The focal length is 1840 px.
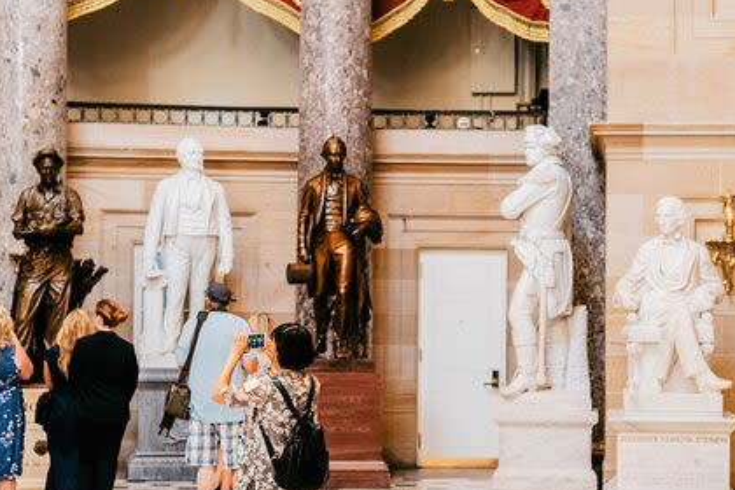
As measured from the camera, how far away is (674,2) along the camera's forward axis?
1372cm

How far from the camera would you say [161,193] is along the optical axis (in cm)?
1561

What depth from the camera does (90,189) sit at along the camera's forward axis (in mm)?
16799

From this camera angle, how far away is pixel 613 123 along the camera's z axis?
1362cm

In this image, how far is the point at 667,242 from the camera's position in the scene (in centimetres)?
1260

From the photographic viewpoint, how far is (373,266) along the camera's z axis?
1693 cm

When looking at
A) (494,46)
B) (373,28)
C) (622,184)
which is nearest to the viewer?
(622,184)

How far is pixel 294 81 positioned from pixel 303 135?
3582mm

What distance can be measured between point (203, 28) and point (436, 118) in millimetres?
3285

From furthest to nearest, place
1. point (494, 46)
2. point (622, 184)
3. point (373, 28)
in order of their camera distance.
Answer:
point (494, 46) > point (373, 28) > point (622, 184)

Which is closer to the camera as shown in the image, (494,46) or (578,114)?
(578,114)

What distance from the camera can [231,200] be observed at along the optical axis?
16.9 metres

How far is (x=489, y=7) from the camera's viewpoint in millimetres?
16690

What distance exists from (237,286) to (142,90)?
3235 mm

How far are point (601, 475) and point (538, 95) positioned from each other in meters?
5.51

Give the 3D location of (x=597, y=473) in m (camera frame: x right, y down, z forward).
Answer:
(1.83, 1.82, 14.52)

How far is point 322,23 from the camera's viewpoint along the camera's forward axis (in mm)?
15943

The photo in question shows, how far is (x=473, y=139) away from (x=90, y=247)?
3.65 m

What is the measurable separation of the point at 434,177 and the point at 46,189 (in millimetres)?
3955

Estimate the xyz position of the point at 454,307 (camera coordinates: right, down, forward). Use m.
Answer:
(0.80, 0.57, 16.97)

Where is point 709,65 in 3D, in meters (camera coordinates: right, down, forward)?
(2.56, -1.34, 13.69)

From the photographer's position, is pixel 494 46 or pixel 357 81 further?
pixel 494 46
